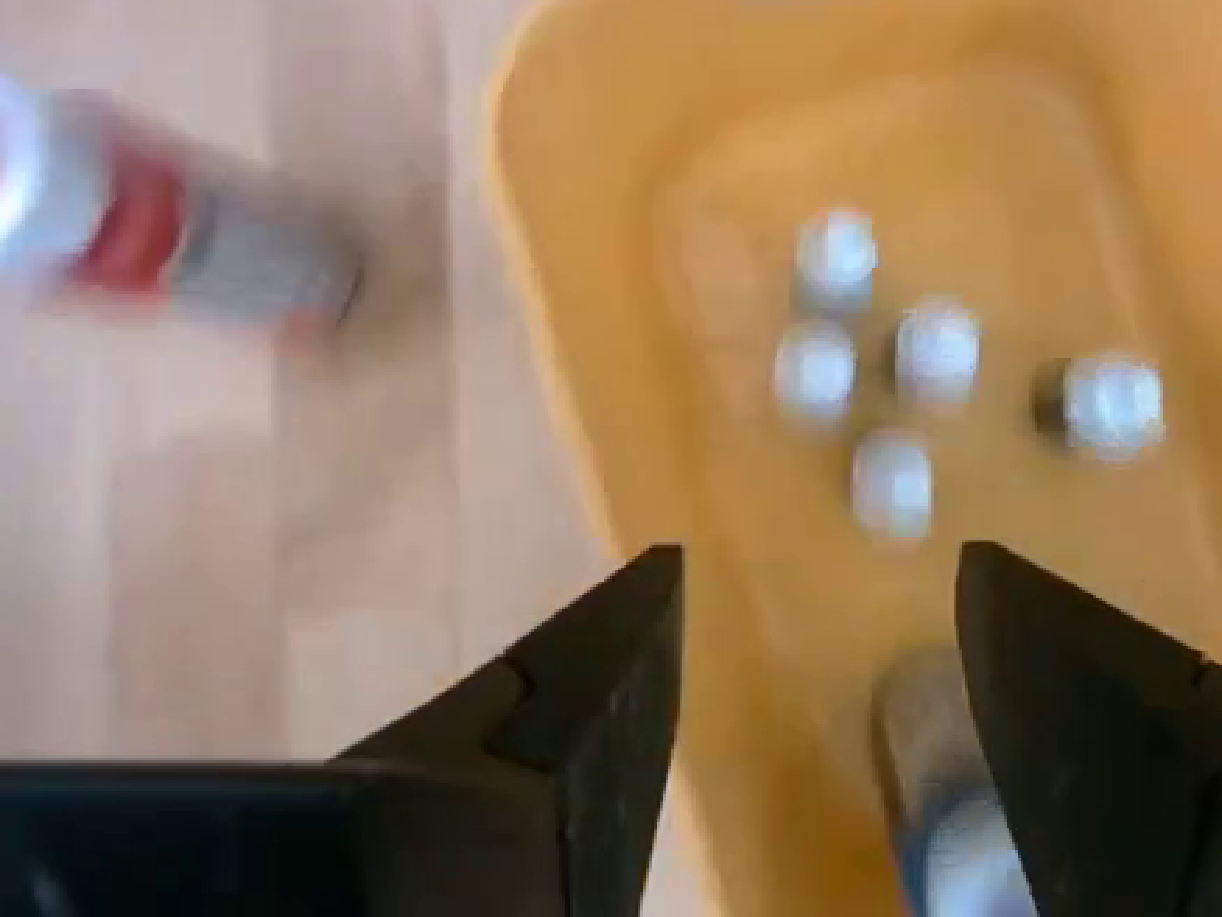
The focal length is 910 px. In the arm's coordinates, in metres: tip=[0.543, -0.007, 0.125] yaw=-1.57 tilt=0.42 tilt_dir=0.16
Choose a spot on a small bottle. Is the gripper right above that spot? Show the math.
Small bottle: at (46, 199)
Going straight down, the gripper lands at: (822, 531)
Error right in the image ≈ -0.126 m
Error up in the image ≈ 0.058 m
Image right, in the arm's axes = (cos(yaw), sin(yaw)) = (cos(-1.57), sin(-1.57)) = (0.001, -1.000)
Image up, in the arm's axes = (-sin(yaw), cos(yaw)) = (1.000, 0.001)
Move = error right × image right + error up × image up = -0.126 × (0.001, -1.000) + 0.058 × (1.000, 0.001) = (0.058, 0.126) m
Goal = tip + move = (0.543, -0.007) + (0.058, 0.126) = (0.601, 0.119) m
Distance to move = √(0.058² + 0.126²) = 0.139 m
Lined up (within 0.02 m)? 0.139 ≥ 0.02, so no
